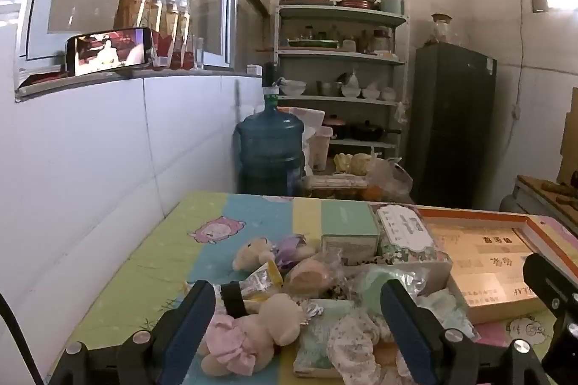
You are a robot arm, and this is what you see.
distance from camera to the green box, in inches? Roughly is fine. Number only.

11

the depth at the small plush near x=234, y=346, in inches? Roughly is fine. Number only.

8

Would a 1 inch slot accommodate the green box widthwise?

no

